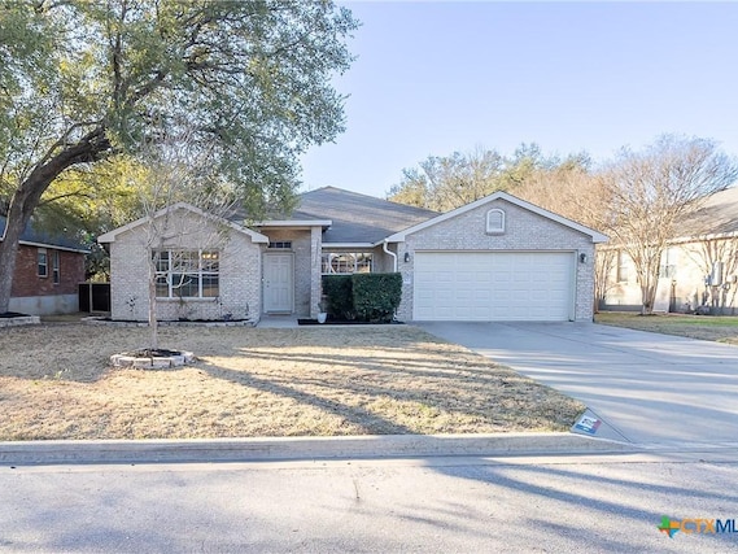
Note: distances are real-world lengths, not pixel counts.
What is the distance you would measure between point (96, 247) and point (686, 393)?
81.6 ft

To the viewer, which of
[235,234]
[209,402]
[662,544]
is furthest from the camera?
[235,234]

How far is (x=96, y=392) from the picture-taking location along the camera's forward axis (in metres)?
5.17

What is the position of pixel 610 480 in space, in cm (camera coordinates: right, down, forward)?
(196, 166, 348)

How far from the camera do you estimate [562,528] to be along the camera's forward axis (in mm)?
2800

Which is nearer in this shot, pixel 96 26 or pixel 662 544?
pixel 662 544

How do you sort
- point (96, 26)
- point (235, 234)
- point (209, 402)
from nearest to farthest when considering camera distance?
point (209, 402), point (96, 26), point (235, 234)

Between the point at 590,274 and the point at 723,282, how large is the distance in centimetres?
876

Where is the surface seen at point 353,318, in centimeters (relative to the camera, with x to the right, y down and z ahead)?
(-53, 135, 1345)

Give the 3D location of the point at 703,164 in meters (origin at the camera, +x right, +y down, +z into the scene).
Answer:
(13.59, -4.59, 17.49)

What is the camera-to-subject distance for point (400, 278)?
41.8 feet

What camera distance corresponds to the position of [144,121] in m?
9.42

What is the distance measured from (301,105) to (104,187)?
7340mm

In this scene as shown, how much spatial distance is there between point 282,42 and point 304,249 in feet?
21.0

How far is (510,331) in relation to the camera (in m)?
11.5

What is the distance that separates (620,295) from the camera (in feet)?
71.5

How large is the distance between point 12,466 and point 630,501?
5.10 metres

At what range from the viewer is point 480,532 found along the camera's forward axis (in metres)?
2.74

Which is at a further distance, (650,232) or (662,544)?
(650,232)

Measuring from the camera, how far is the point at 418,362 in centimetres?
726

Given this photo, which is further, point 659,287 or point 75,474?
point 659,287

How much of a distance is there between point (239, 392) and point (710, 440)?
520 cm

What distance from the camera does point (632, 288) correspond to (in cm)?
2117
